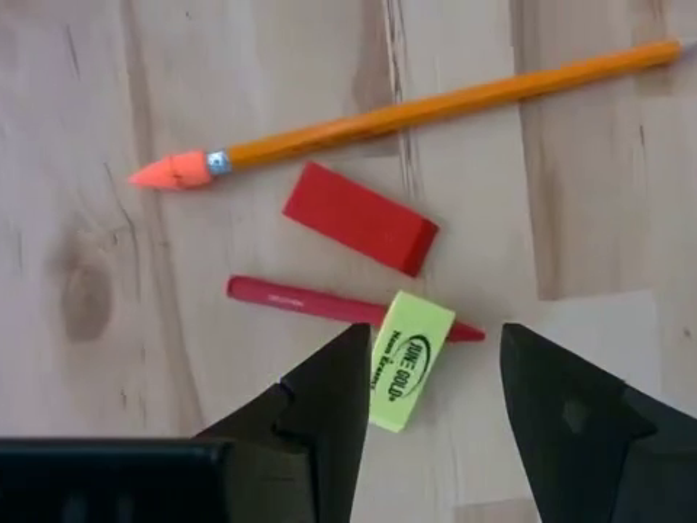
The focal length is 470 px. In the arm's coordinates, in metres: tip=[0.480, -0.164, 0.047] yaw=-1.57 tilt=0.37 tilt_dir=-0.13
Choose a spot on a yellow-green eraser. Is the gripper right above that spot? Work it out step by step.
Yellow-green eraser: at (408, 381)
Where the gripper would land: (426, 327)
Gap right in the image ~ -0.005 m
Gap up in the image ~ -0.018 m
Image right, in the arm's axes = (cos(yaw), sin(yaw)) = (cos(-1.57), sin(-1.57)) = (0.001, -1.000)
Image up, in the arm's axes = (-sin(yaw), cos(yaw)) = (1.000, 0.001)
Move = gap right * image right + gap up * image up = -0.005 * (0.001, -1.000) + (-0.018) * (1.000, 0.001) = (-0.018, 0.005) m
Target = tip + move = (0.480, -0.164) + (-0.018, 0.005) = (0.462, -0.159) m
Length of the move = sqrt((-0.018)**2 + 0.005**2) = 0.019 m
Lined up (within 0.02 m)? 0.019 < 0.02, so yes
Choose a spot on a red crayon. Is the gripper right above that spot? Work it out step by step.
Red crayon: at (296, 301)
Where the gripper would land: (426, 327)
Gap right in the image ~ -0.043 m
Gap up in the image ~ 0.008 m
Image right, in the arm's axes = (cos(yaw), sin(yaw)) = (cos(-1.57), sin(-1.57)) = (0.001, -1.000)
Image up, in the arm's axes = (-sin(yaw), cos(yaw)) = (1.000, 0.001)
Move = gap right * image right + gap up * image up = -0.043 * (0.001, -1.000) + 0.008 * (1.000, 0.001) = (0.008, 0.043) m
Target = tip + move = (0.480, -0.164) + (0.008, 0.043) = (0.488, -0.121) m
Length of the move = sqrt(0.008**2 + 0.043**2) = 0.044 m
Lined up (within 0.02 m)? 0.044 >= 0.02, so no
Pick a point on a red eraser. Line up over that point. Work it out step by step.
Red eraser: at (359, 218)
Where the gripper would land: (426, 327)
Gap right in the image ~ -0.021 m
Gap up in the image ~ 0.035 m
Image right, in the arm's axes = (cos(yaw), sin(yaw)) = (cos(-1.57), sin(-1.57)) = (0.001, -1.000)
Image up, in the arm's axes = (-sin(yaw), cos(yaw)) = (1.000, 0.001)
Move = gap right * image right + gap up * image up = -0.021 * (0.001, -1.000) + 0.035 * (1.000, 0.001) = (0.035, 0.021) m
Target = tip + move = (0.480, -0.164) + (0.035, 0.021) = (0.515, -0.143) m
Length of the move = sqrt(0.035**2 + 0.021**2) = 0.041 m
Lined up already (within 0.02 m)? 0.041 >= 0.02, so no
